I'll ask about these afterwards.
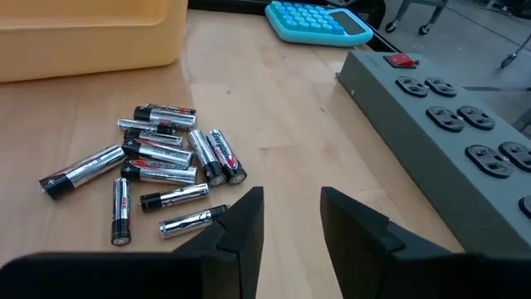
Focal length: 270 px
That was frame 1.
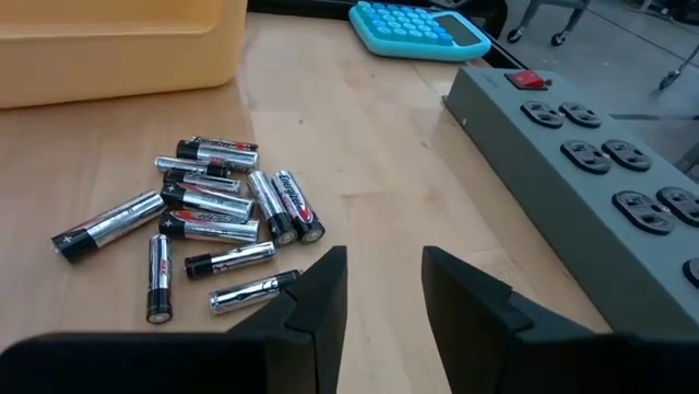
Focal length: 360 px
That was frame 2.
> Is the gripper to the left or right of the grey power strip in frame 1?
left
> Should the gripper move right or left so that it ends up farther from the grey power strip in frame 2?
left
